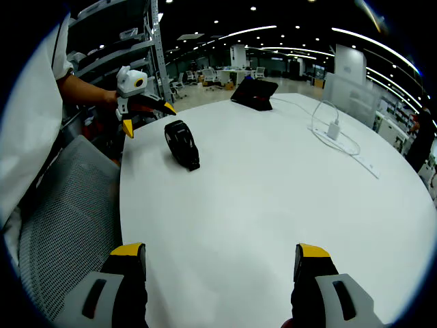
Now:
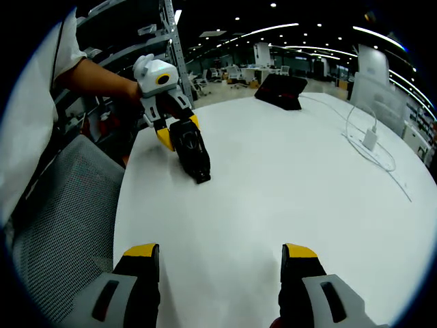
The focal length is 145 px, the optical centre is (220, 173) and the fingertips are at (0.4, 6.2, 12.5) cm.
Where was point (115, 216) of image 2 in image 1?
[116, 209]
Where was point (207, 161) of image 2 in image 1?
[197, 154]
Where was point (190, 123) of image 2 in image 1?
[182, 124]
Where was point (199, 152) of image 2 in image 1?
[189, 147]
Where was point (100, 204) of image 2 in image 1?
[101, 197]
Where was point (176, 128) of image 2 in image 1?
[170, 127]
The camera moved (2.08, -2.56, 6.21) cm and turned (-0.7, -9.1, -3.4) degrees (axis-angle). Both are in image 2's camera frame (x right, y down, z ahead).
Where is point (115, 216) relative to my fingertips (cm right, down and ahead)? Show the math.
Same point in image 1: (116, 209)
Lens distortion: too large to triangulate
Estimated depth ≈ 22.5 cm
Right of the camera ≈ -21.3 cm
Down from the camera ≈ 8.8 cm
From the fingertips = (right, down, depth) - fingertips = (-21.3, 8.8, 22.5) - (0.4, 6.2, 12.5) = (-21.7, 2.6, 10.0) cm
Between the fingers? no
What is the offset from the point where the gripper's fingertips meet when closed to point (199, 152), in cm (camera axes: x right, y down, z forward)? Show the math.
Same point in image 1: (189, 147)
Lens distortion: small
With the camera's turn undone = (189, 147) rotated by (0.7, 9.1, 3.4) degrees = (214, 145)
Parallax in x = 214 - 199 = 15 px
Pixels from centre = 214 - 220 = -6 px
Depth = (focal length × move right - pixels from centre × move ahead) / parallax = (145 × 2.08 - (-6) × 6.21) / 15 = (301.6 - (-37.26)) / 15 = 338.86 / 15 = 22.6 cm
Right of the camera = (x - centre x) × depth / focal length = (199 - 220) × 22.6 / 145 = -3.3 cm
Down from the camera = (y - centre y) × depth / focal length = (152 - 173) × 22.6 / 145 = -3.3 cm
From the fingertips = (right, down, depth) - fingertips = (-3.3, -3.3, 22.6) - (0.4, 6.2, 12.5) = (-3.7, -9.5, 10.1) cm
Between the fingers? no
